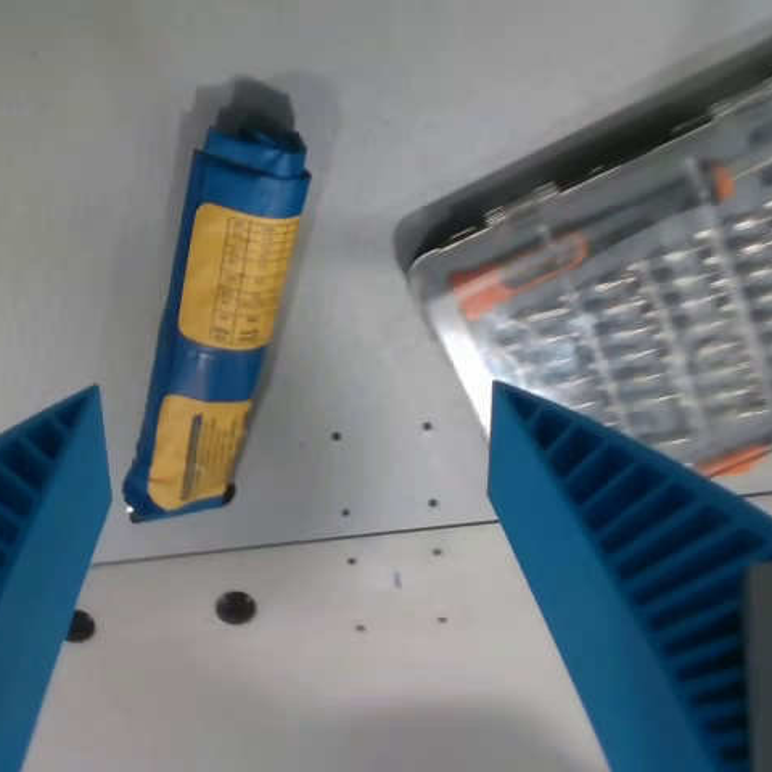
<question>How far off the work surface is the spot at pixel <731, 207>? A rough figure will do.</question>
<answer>17 millimetres</answer>
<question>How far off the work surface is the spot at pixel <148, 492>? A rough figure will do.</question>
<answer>28 millimetres</answer>
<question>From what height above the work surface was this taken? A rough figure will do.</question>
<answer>337 millimetres</answer>
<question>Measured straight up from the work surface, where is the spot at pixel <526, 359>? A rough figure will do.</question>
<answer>20 millimetres</answer>
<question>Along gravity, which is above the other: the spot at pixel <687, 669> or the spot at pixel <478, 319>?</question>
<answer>the spot at pixel <687, 669></answer>
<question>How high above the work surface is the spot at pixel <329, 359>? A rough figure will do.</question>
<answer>0 millimetres</answer>
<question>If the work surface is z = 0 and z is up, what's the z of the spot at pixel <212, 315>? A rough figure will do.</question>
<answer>32 millimetres</answer>
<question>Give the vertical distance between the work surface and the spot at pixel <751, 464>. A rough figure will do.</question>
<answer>15 millimetres</answer>
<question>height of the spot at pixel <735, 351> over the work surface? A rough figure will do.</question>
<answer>19 millimetres</answer>
